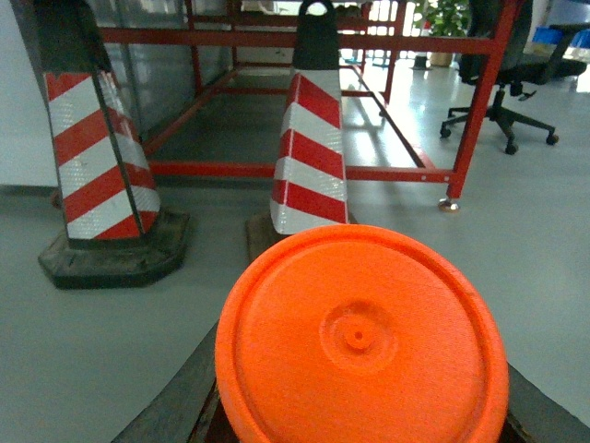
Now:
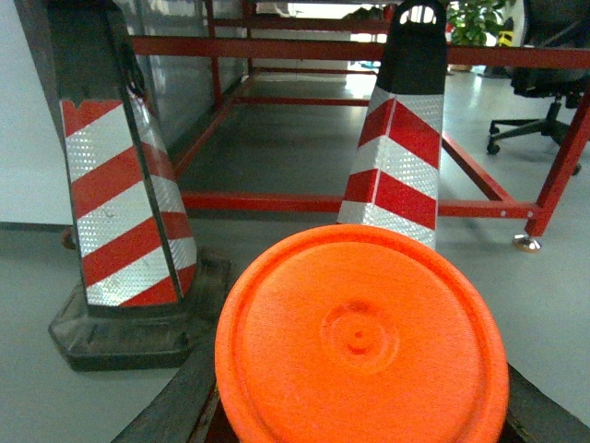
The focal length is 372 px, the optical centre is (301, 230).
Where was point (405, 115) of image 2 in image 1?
[308, 86]
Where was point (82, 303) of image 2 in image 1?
[65, 239]
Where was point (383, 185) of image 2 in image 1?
[297, 141]
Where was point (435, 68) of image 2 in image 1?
[329, 48]
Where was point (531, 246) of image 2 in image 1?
[452, 207]
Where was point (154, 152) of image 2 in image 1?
[119, 116]
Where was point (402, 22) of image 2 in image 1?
[306, 14]
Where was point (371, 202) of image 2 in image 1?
[289, 155]
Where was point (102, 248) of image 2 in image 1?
[79, 191]
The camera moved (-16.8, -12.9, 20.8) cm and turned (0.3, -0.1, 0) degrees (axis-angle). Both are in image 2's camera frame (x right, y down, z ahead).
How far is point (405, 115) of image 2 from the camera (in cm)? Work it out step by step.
In image 1: (308, 86)
Lens distortion: small
Corrected for the turn = (308, 86) rotated by (-0.3, 0.1, 0) degrees = (309, 88)
Parallax in x = 309 - 405 = -96 px
Pixels from centre = 309 - 301 = 8 px
Depth = (focal length · move right - pixels from centre · move ahead) / parallax = (372 · (-16.8) - 8 · 20.8) / (-96) = (-6249.6 - 166.4) / (-96) = -6416 / (-96) = 66.8 cm
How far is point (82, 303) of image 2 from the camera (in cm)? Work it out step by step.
In image 1: (65, 239)
Lens distortion: small
Corrected for the turn = (65, 239) rotated by (-0.3, 0.1, 0) degrees = (66, 241)
Parallax in y = 241 - 303 = -62 px
Pixels from centre = 241 - 230 = 11 px
Depth = (focal length · move down - pixels from centre · move ahead) / parallax = (372 · (-12.9) - 11 · 20.8) / (-62) = (-4798.8 - 228.8) / (-62) = -5027.6 / (-62) = 81.1 cm
